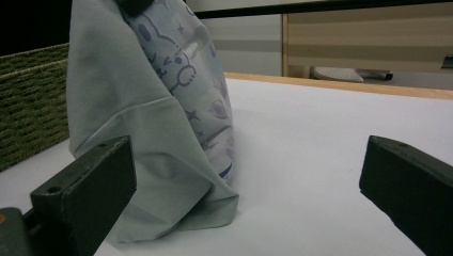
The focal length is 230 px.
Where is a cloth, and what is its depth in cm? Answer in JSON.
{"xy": [146, 93], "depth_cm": 17.7}
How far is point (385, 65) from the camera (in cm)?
130.6
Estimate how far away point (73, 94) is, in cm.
17.5
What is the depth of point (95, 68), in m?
0.171
